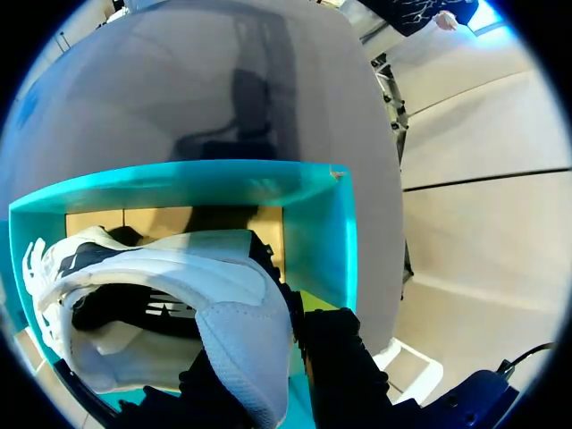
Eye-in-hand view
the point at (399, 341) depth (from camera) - 80.9 cm
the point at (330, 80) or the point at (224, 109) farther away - the point at (330, 80)
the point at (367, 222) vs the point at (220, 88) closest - the point at (220, 88)
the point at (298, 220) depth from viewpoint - 18.5 cm
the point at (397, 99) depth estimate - 130.8 cm
